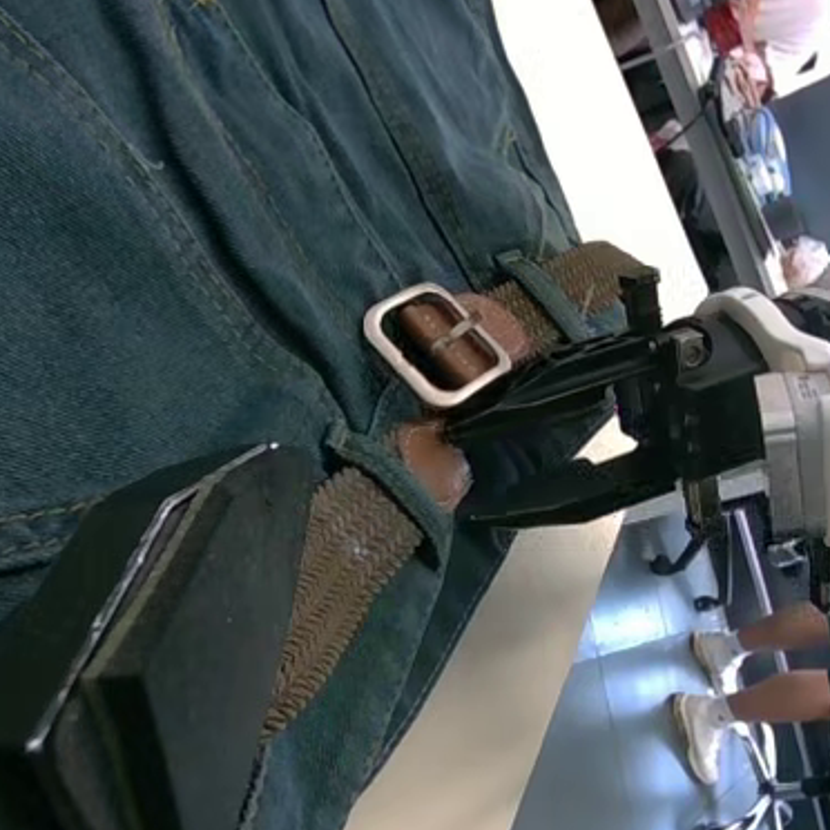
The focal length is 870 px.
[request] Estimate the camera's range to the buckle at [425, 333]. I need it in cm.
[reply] Roughly 26.9 cm.
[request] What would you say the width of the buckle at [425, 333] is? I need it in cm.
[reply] Best guess: 4.1 cm.
